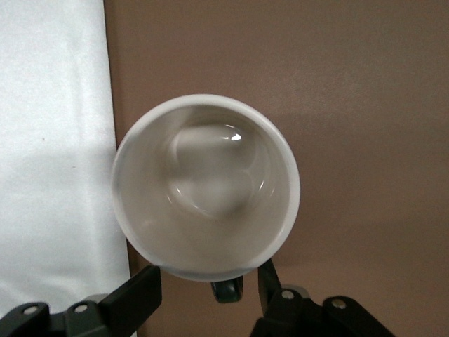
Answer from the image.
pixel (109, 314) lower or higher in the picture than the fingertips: lower
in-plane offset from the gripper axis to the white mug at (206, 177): left: 0.4cm / up: 4.9cm
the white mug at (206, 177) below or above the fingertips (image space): above
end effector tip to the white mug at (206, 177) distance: 6.8cm
